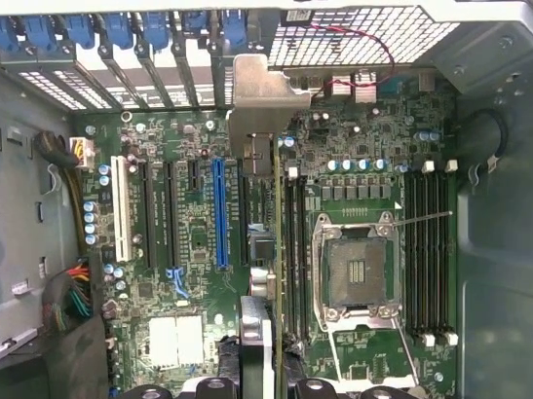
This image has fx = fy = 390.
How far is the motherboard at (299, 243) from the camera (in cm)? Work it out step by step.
Actual size ≈ 31.1 cm
Opposite edges: (91, 246), (452, 242)
Apparent size = √((452 − 91)² + (246 − 242)²) = 361 px
Distance from the camera = focal length × actual size ÷ apparent size = 390 × 31.1 ÷ 361 = 33.6 cm
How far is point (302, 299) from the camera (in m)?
0.331
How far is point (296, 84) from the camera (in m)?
0.306
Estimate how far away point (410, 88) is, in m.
0.321
